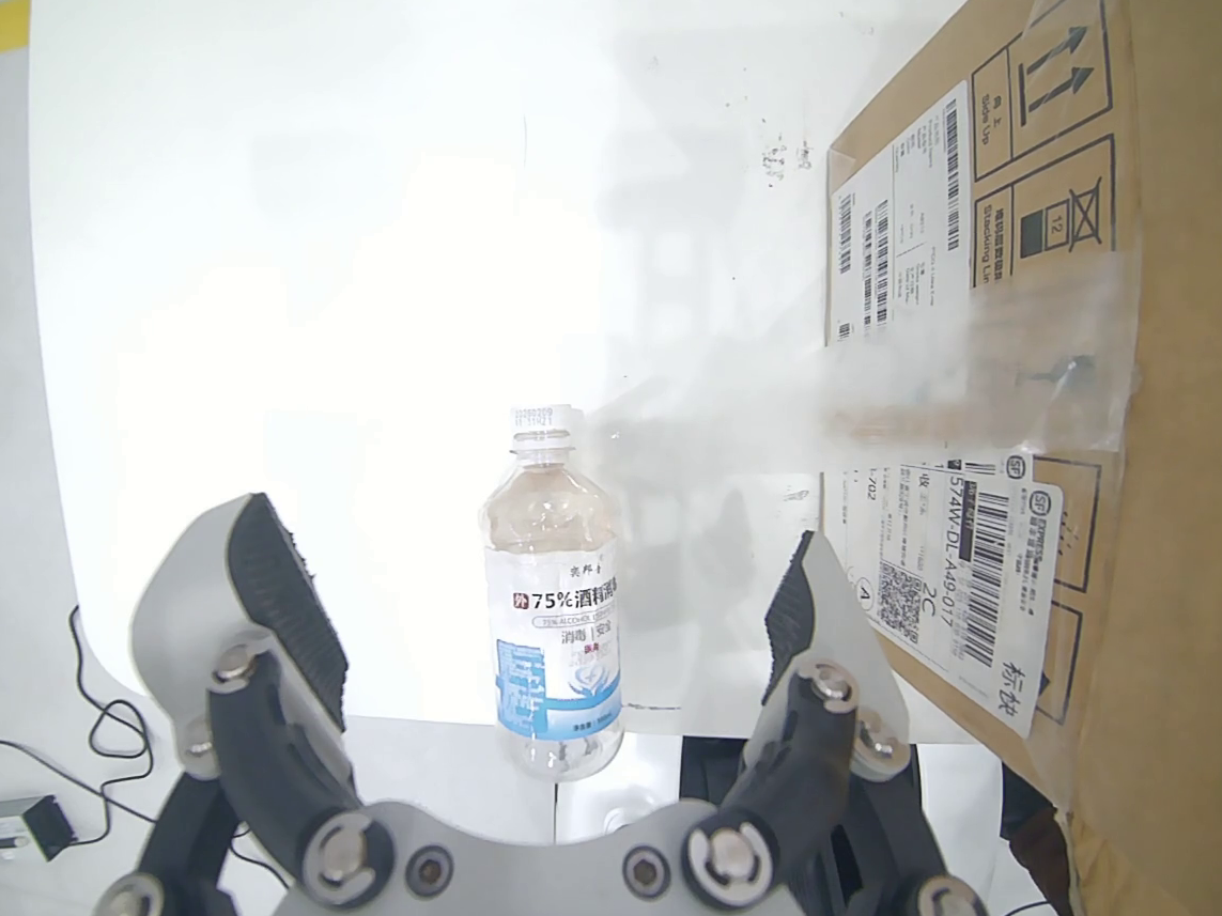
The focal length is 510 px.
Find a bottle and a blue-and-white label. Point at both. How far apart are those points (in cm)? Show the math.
Bottle: at (550, 528), depth ≈ 22.8 cm
Blue-and-white label: at (555, 637), depth ≈ 23.1 cm
Gap in the image plane ≈ 4.9 cm
Depth gap = 23.1 - 22.8 = 0.3 cm
Total distance = √(gap in the image plane² + depth gap²) = √(4.9² + 0.3²) = 4.9 cm
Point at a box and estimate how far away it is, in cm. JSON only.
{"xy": [1058, 183], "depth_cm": 10.2}
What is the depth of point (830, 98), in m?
0.234
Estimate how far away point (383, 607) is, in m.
0.301
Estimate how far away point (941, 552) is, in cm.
17.1
